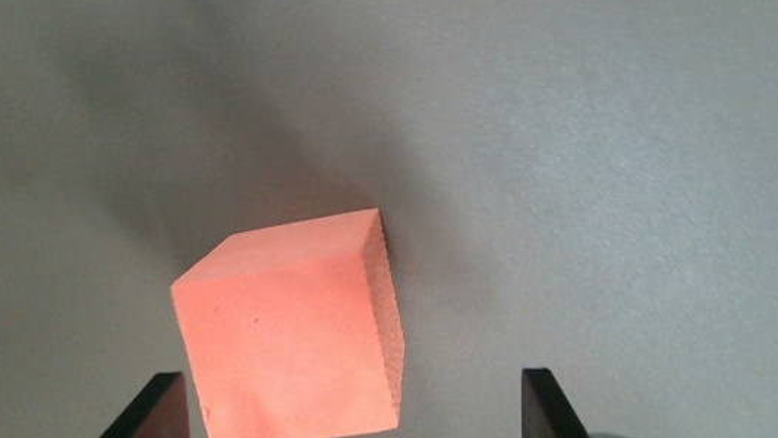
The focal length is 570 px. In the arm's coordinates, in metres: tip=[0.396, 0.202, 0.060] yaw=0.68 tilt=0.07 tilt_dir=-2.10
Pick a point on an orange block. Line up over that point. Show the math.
Orange block: at (295, 352)
Going straight down, the gripper lands at: (359, 362)
Offset right in the image ~ -0.020 m
Offset up in the image ~ 0.003 m
Image right, in the arm's axes = (cos(yaw), sin(yaw)) = (cos(0.68), sin(0.68)) = (0.778, 0.629)
Image up, in the arm's axes = (-sin(yaw), cos(yaw)) = (-0.629, 0.778)
Move = offset right * image right + offset up * image up = -0.020 * (0.778, 0.629) + 0.003 * (-0.629, 0.778) = (-0.017, -0.010) m
New position = tip + move = (0.396, 0.202) + (-0.017, -0.010) = (0.379, 0.192) m
Distance to move = sqrt((-0.017)**2 + (-0.010)**2) = 0.01972 m
Lined up before the move (within 0.02 m)? 0.01972 < 0.02, so yes
